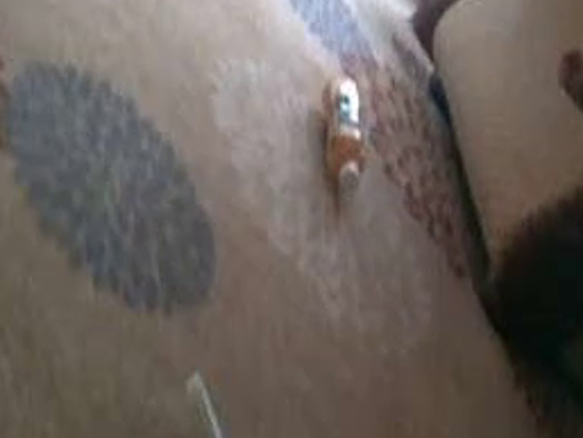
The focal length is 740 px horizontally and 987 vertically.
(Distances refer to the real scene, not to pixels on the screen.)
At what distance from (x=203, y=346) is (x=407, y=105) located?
113.1 cm

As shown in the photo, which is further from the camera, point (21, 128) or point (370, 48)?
point (370, 48)

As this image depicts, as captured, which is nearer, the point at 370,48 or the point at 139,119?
the point at 139,119

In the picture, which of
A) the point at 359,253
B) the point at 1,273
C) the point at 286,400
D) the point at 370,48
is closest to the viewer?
the point at 1,273

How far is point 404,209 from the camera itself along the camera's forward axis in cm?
133.4

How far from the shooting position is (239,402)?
0.697 m

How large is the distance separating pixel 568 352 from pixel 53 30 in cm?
102.5

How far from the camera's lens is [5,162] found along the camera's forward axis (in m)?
0.639

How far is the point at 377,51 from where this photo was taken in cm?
177.9

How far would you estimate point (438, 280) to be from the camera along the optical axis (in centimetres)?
127.2

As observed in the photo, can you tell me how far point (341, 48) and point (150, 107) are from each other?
0.768 m

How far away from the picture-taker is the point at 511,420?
117.0 centimetres

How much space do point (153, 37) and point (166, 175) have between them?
0.216m

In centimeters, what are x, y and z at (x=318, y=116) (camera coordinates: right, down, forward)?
(4.5, -13.0, 125.6)

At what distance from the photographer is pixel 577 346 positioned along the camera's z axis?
1.367 m

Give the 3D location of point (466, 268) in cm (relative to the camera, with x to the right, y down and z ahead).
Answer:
(33.4, 7.2, 140.7)

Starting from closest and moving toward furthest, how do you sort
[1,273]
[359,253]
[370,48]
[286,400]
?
[1,273], [286,400], [359,253], [370,48]

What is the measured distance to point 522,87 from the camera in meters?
1.533

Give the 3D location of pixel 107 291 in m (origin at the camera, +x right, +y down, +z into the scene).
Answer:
(-0.160, 0.048, 0.644)

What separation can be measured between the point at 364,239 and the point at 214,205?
332 millimetres

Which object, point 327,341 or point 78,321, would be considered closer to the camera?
point 78,321

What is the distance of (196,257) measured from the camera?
2.529 feet

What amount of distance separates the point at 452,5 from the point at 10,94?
1.548m
